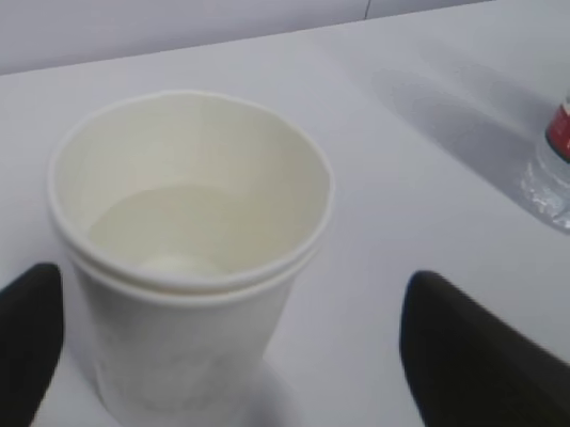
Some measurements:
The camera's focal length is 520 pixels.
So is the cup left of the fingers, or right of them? Left.
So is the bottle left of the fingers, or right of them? Right.
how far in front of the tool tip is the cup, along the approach 5.8cm.
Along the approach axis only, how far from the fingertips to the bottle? 14.4cm.
